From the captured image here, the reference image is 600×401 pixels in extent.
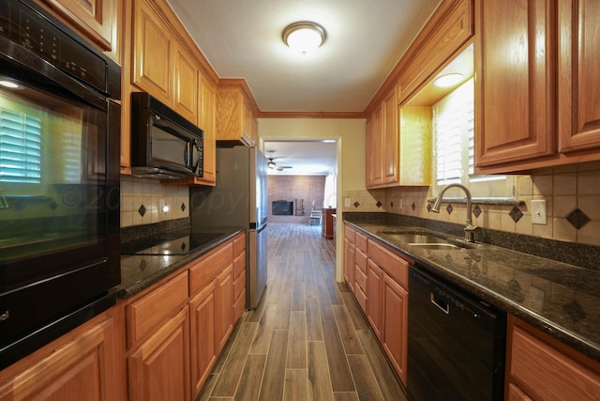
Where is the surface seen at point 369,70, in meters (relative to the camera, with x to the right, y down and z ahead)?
(0.65, -1.21, 2.22)

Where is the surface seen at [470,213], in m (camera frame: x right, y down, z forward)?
(1.13, 0.09, 1.57)

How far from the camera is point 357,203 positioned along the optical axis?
3289 millimetres

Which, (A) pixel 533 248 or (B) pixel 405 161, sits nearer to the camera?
(A) pixel 533 248

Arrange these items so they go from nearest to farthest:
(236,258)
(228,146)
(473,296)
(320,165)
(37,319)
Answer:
(37,319)
(473,296)
(236,258)
(228,146)
(320,165)

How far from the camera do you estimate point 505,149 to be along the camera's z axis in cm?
105

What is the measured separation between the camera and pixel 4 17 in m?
0.49

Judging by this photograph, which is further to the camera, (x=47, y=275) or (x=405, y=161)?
(x=405, y=161)

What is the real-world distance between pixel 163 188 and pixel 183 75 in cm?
89

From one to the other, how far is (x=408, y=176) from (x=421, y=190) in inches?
10.5

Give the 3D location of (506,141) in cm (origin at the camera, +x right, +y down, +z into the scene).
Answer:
(91, -26, 104)

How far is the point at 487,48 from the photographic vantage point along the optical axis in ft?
3.72

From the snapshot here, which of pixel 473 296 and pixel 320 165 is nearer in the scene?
pixel 473 296

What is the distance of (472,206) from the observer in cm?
167

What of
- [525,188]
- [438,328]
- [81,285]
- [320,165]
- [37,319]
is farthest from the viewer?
[320,165]

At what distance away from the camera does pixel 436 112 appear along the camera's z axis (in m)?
2.20

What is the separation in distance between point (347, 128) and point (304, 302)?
7.66 ft

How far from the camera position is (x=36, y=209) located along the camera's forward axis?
0.57 m

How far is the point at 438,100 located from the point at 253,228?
2.12m

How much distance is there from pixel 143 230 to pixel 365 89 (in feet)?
8.19

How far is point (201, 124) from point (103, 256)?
5.09 feet

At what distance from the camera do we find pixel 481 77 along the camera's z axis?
117cm

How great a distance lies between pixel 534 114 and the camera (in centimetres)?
92
